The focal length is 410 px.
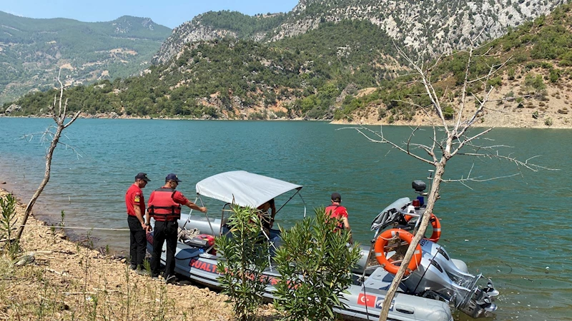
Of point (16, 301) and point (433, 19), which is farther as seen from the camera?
point (433, 19)

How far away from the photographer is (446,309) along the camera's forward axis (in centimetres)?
723

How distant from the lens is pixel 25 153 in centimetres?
3662

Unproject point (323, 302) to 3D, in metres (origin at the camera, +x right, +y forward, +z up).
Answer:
(0.48, 5.22, -1.80)

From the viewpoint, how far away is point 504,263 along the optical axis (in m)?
11.2

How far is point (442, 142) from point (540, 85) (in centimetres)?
8160

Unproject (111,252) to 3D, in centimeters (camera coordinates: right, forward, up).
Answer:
(-473, 1120, -252)

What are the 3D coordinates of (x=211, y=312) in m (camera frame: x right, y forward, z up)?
(-1.27, 7.02, -2.58)

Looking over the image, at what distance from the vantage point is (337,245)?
16.6ft

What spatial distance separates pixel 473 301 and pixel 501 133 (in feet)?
196

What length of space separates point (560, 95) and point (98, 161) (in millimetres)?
77557

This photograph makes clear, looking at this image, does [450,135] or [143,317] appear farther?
[143,317]

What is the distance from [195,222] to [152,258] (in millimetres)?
3534

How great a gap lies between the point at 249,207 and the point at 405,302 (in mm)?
3645

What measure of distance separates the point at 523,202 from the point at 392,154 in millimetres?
19499

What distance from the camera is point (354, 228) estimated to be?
1452cm

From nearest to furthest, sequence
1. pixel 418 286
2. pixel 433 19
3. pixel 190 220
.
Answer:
pixel 418 286
pixel 433 19
pixel 190 220

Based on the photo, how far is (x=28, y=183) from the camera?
2222 centimetres

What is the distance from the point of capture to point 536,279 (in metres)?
10.1

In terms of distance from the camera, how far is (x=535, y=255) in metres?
11.9

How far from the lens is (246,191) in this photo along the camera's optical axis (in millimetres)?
8453

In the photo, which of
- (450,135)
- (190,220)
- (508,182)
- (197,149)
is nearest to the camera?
(450,135)

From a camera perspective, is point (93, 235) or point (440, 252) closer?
point (440, 252)
